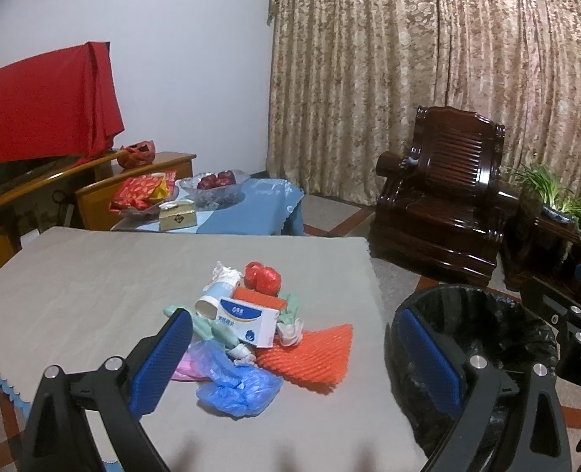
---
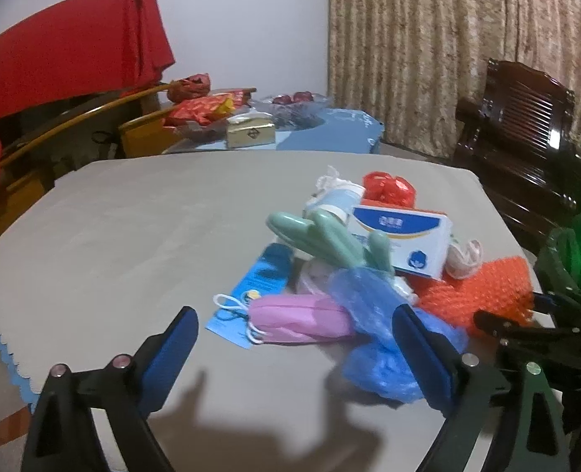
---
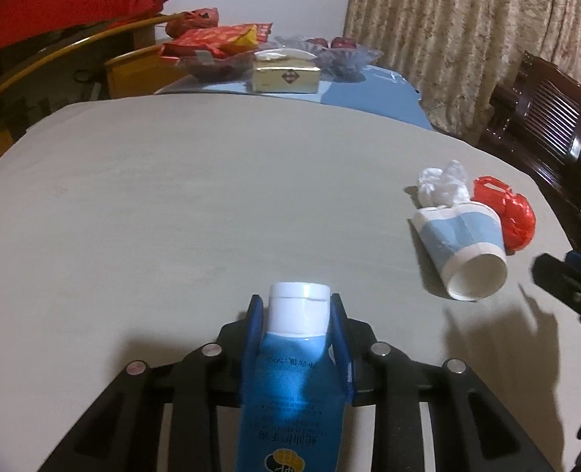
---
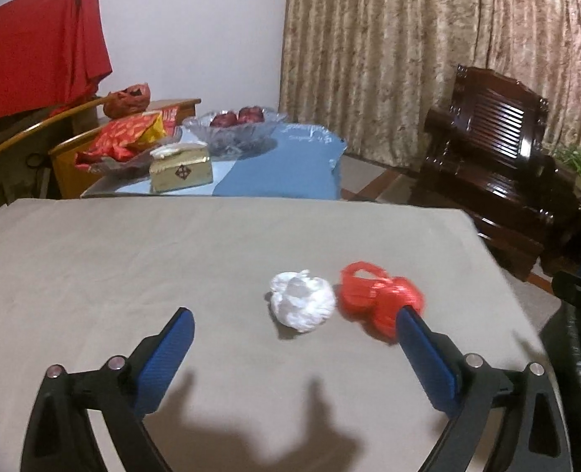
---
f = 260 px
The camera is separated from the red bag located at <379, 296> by 0.7 feet.
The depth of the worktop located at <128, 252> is 1.0 feet.
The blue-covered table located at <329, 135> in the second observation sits 2.2 feet from the camera.
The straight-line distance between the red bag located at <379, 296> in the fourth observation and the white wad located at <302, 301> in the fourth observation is 0.2 feet.
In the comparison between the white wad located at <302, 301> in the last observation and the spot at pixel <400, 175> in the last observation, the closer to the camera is the white wad located at <302, 301> in the last observation.
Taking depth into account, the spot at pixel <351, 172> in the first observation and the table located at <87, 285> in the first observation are 7.2 feet apart.
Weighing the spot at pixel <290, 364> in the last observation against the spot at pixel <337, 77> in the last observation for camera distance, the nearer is the spot at pixel <290, 364> in the last observation.
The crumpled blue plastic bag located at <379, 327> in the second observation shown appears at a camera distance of 0.5 feet.
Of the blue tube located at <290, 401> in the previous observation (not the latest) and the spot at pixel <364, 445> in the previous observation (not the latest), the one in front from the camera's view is the blue tube located at <290, 401> in the previous observation (not the latest).
